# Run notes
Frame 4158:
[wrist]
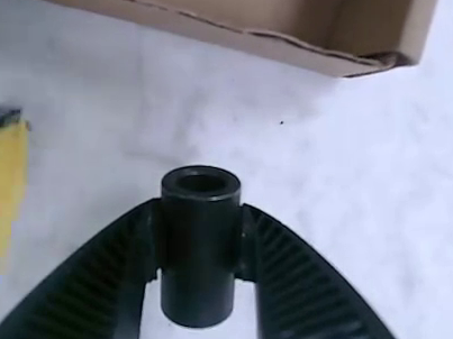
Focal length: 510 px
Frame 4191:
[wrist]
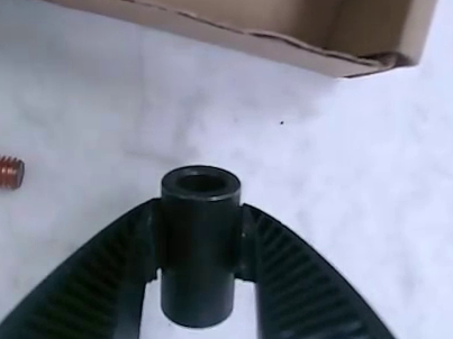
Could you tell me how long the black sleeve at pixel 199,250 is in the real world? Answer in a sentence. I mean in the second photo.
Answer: The estimated length of the black sleeve at pixel 199,250 is 4.1 cm.
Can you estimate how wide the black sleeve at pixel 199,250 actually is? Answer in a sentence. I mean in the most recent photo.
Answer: The estimated width of the black sleeve at pixel 199,250 is 2.1 cm.
